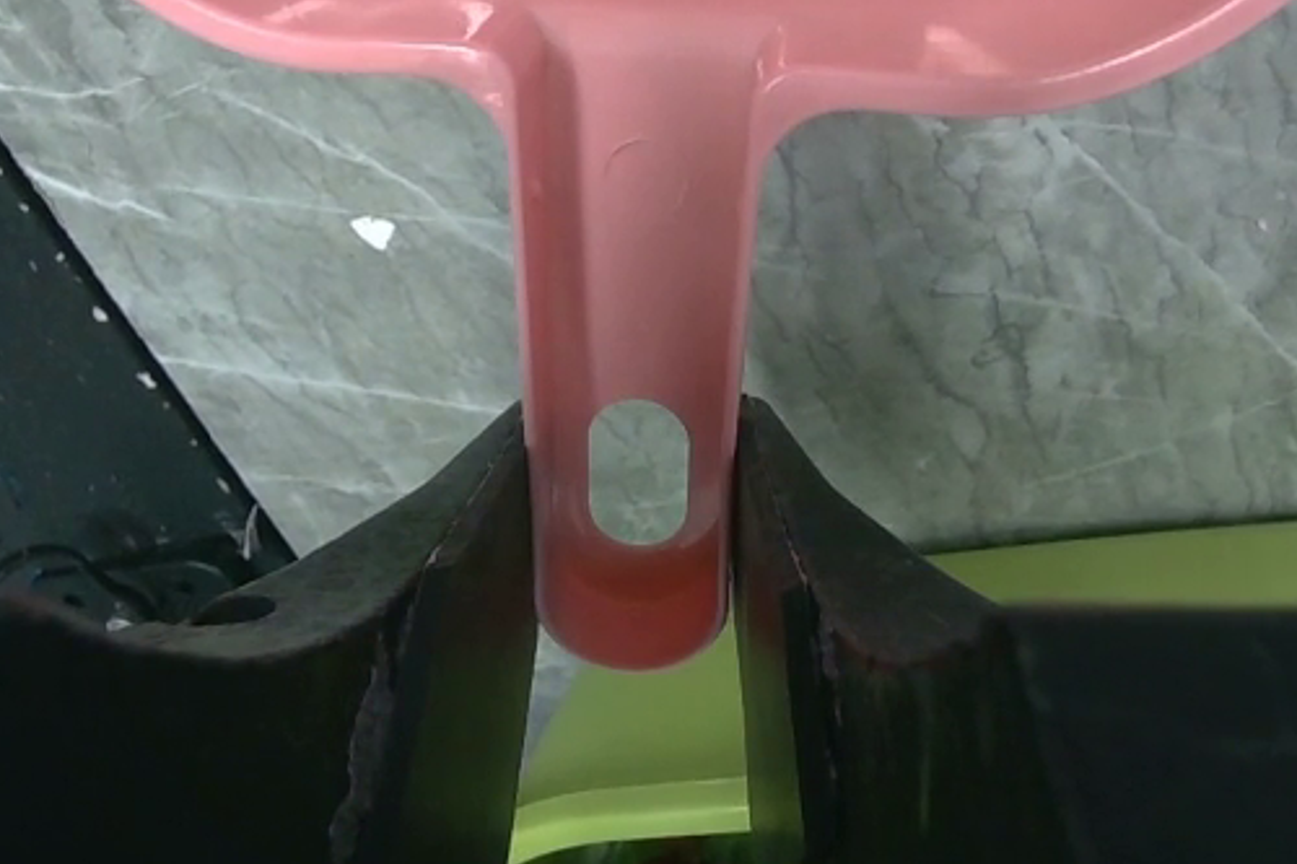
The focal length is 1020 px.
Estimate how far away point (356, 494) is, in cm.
27.2
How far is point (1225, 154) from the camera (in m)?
0.191
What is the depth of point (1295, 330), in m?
0.212
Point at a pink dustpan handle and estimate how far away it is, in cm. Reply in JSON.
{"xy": [634, 125], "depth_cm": 10.7}
